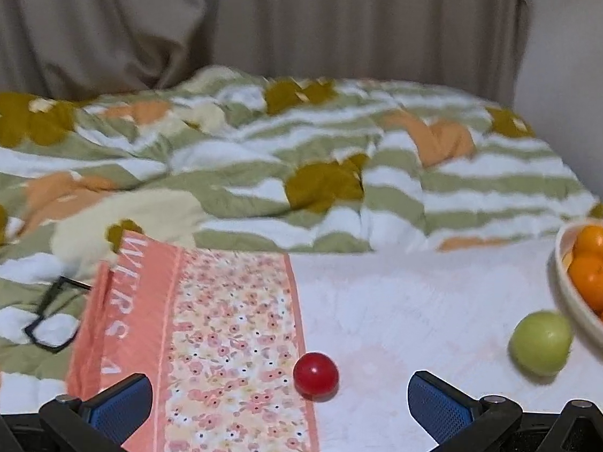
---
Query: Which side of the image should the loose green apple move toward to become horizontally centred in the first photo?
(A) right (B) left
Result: (B)
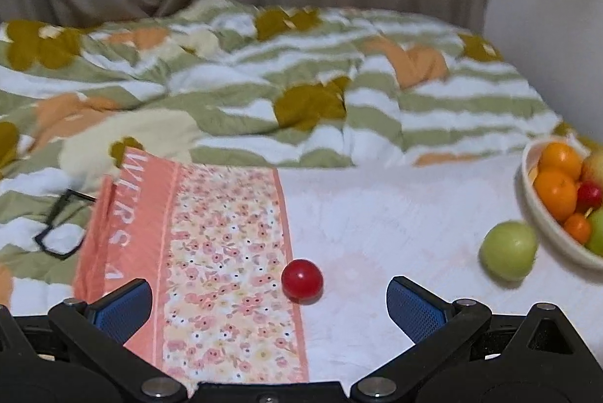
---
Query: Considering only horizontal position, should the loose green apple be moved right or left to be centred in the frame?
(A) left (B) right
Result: (A)
